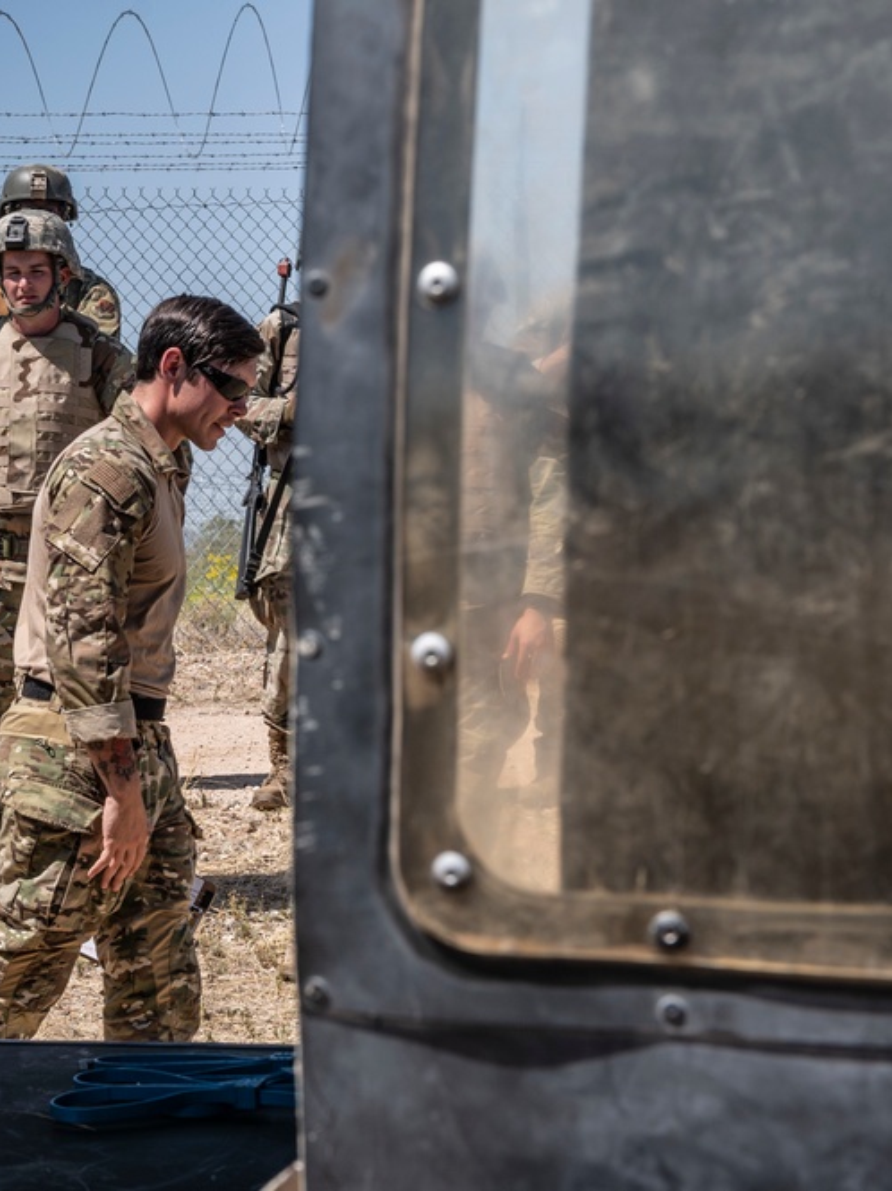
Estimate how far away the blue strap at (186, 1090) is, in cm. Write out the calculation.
Edge pixels: (49, 1102), (293, 1085)
Physical size ≈ 28.7 cm
Size in pixels = √((293 − 49)² + (1102 − 1085)²) = 245 px
Focal length ≈ 1950 px
Depth = focal length × physical size ÷ size in pixels = 1950 × 28.7 ÷ 245 = 228.4 cm
